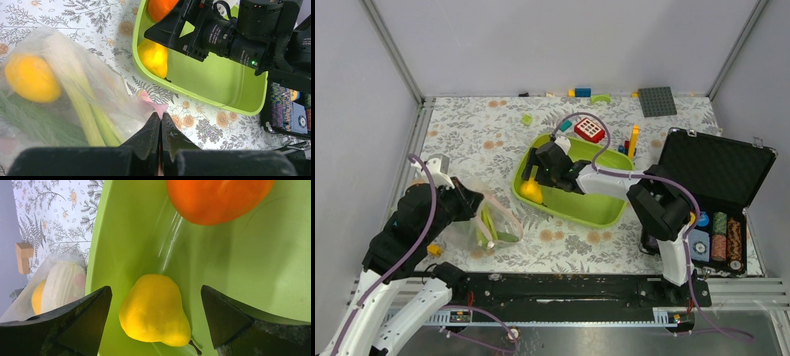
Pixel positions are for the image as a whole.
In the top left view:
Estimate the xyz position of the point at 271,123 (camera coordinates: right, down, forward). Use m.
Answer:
(0.328, 0.101, 0.514)

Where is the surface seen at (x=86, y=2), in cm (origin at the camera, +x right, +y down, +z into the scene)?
(-14.6, -18.1, 40.6)

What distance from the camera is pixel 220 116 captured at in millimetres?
485

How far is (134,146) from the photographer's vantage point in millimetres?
80

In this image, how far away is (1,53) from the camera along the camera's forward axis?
0.33 meters

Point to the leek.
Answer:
[87, 112]

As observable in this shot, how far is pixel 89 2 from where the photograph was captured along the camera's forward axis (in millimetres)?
409

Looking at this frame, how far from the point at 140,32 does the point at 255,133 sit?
16.55 inches

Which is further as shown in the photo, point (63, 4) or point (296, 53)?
point (63, 4)

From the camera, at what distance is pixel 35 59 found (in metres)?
0.28

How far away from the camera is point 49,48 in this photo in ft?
0.95

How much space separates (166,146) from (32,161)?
0.183 feet

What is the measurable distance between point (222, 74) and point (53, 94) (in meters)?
0.41

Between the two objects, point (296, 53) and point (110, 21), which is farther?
point (110, 21)

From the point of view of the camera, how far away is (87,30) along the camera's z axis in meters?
0.39

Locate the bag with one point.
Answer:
(108,90)

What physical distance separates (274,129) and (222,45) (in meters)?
0.37

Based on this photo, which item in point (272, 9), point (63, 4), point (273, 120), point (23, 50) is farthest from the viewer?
point (273, 120)

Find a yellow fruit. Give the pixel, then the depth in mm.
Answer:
(32, 77), 273 mm

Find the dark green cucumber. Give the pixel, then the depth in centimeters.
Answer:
(21,117), 29.8 centimeters

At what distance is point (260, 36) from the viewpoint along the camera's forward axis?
243mm
